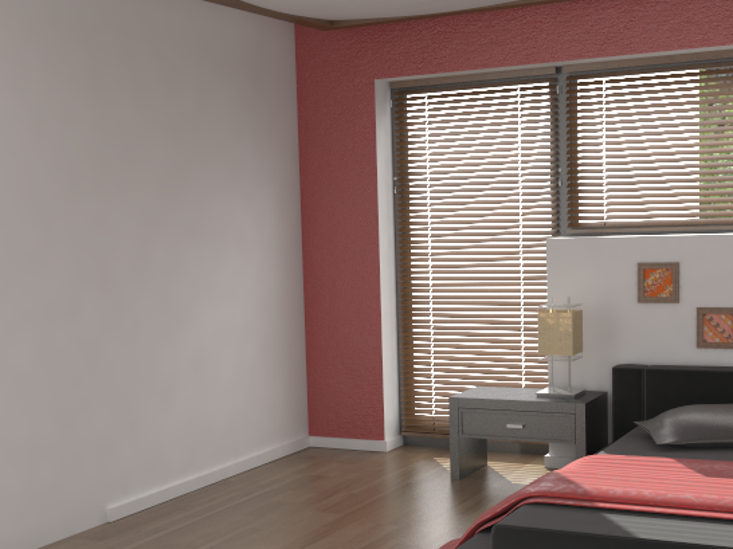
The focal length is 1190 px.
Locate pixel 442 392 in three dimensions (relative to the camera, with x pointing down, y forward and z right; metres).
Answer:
(0.68, 6.84, 0.43)

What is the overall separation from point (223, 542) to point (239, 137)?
2.35 m

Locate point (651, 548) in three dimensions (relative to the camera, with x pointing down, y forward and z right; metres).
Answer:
(0.86, 3.73, 0.89)

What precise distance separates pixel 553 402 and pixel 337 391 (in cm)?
156

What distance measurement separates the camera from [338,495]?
5.73 metres

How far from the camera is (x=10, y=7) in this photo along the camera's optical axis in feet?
15.8

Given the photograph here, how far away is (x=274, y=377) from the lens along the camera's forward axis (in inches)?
263

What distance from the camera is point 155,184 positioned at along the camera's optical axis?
5.68m

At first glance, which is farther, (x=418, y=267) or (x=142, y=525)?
(x=418, y=267)

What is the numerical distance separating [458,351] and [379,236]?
2.58 feet

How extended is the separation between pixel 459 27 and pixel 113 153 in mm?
2103

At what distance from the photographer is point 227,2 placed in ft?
18.4

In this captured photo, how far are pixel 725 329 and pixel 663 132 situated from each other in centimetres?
108

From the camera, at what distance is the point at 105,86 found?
5.36 metres

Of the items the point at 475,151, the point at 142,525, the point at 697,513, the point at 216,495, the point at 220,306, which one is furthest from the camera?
the point at 475,151

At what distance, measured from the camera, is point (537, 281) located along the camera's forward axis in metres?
6.60

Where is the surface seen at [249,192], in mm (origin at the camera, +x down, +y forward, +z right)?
(-442, 6450, -637)

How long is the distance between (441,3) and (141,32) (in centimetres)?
141

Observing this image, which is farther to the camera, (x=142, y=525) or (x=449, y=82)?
(x=449, y=82)

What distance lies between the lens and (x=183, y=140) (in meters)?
5.90

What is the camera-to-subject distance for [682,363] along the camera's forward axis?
594 cm

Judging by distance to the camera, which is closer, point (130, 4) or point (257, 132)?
point (130, 4)

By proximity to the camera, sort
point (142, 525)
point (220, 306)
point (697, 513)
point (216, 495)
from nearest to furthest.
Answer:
1. point (697, 513)
2. point (142, 525)
3. point (216, 495)
4. point (220, 306)
